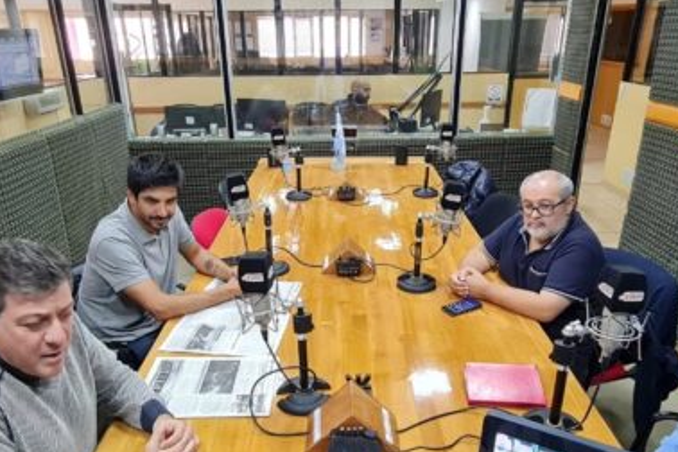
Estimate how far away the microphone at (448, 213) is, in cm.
264.1
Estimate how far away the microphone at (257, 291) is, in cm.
161.2
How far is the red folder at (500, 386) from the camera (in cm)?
170.7
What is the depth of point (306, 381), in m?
1.639
